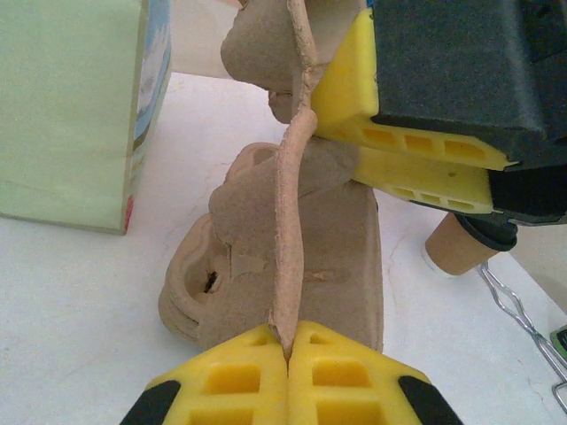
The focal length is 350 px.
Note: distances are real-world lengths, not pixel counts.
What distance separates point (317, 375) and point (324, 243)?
0.081m

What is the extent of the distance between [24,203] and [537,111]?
342mm

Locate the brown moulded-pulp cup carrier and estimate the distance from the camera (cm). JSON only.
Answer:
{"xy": [292, 257], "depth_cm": 8.4}

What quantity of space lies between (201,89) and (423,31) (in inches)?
21.40

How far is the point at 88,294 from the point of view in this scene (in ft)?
0.941

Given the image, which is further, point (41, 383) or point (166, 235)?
point (166, 235)

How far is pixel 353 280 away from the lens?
0.472ft

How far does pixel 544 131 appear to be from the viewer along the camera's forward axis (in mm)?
72

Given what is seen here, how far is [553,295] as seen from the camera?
591 mm

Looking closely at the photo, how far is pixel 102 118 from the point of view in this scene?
0.239m

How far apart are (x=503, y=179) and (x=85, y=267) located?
313 mm

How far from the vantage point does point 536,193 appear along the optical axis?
0.399 ft

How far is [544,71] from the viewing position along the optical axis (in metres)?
0.075

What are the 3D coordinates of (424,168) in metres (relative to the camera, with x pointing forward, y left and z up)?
(0.140, -0.057, 0.017)

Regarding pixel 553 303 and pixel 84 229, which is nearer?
pixel 84 229

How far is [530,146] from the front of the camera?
0.250 ft

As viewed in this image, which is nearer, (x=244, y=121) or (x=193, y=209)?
(x=193, y=209)

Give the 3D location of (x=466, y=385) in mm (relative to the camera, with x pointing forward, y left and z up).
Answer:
(368, -195, -186)
